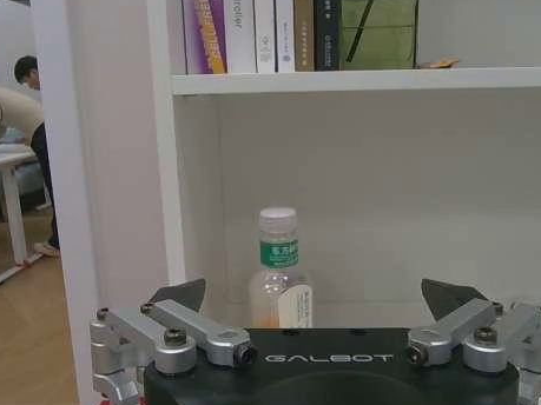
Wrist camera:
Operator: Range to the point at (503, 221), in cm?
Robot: The depth is 68.5 centimeters.
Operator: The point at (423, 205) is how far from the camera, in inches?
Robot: That's 27.1 inches.
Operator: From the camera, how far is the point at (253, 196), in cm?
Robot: Approximately 70.1 centimeters.
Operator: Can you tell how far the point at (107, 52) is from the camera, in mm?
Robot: Looks like 675 millimeters.
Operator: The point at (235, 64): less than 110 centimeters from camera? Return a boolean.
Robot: true
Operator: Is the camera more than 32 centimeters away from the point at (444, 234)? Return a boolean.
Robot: true
